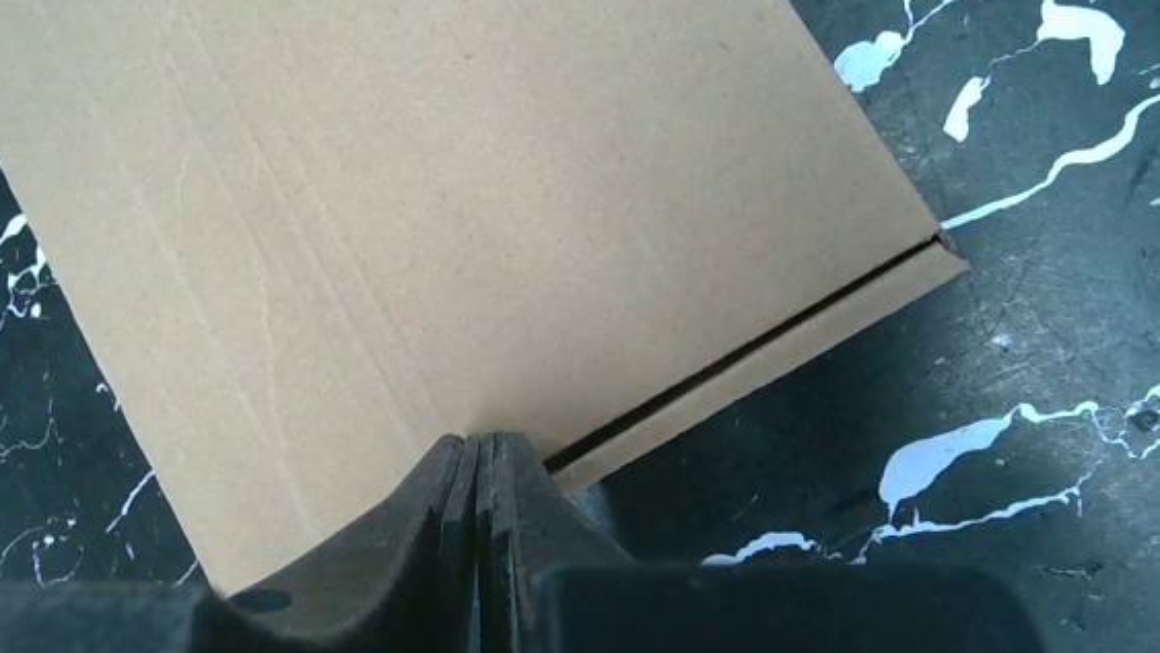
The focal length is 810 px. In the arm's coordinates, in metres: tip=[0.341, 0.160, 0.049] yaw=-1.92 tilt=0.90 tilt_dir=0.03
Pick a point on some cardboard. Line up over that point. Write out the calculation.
Cardboard: at (390, 153)
Going straight down, the gripper lands at: (478, 449)
Error right in the image ≈ -0.020 m
Error up in the image ≈ 0.055 m
Image right, in the arm's axes = (cos(yaw), sin(yaw)) = (cos(-1.92), sin(-1.92)) = (-0.342, -0.940)
Image up, in the arm's axes = (-sin(yaw), cos(yaw)) = (0.940, -0.342)
Move = error right × image right + error up × image up = -0.020 × (-0.342, -0.940) + 0.055 × (0.940, -0.342) = (0.059, 0.000) m
New position = tip + move = (0.341, 0.160) + (0.059, 0.000) = (0.400, 0.160) m
Length of the move = √(0.059² + 0.000²) = 0.059 m
Lined up already (within 0.02 m)? 0.059 ≥ 0.02, so no
